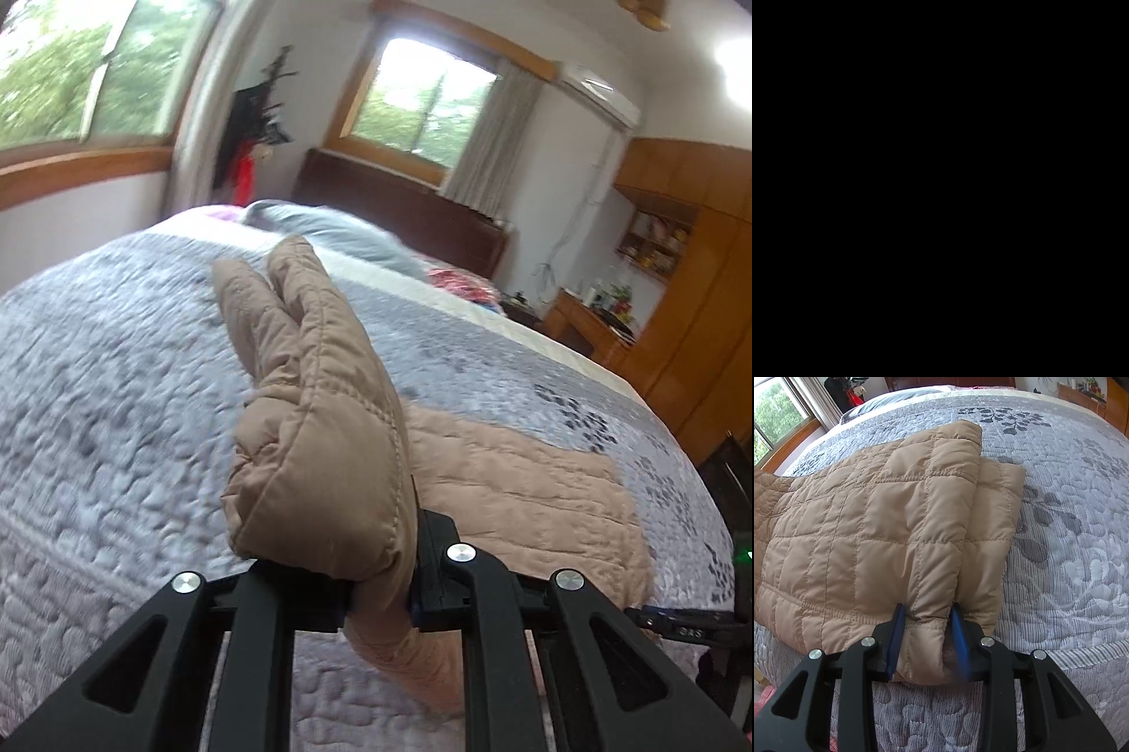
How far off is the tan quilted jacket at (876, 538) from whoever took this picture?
About 0.120 m
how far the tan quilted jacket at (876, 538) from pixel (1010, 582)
About 0.107 m
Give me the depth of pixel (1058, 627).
About 0.106 m
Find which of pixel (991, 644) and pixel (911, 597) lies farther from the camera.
Pixel (911, 597)
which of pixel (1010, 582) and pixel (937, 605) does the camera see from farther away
Pixel (1010, 582)
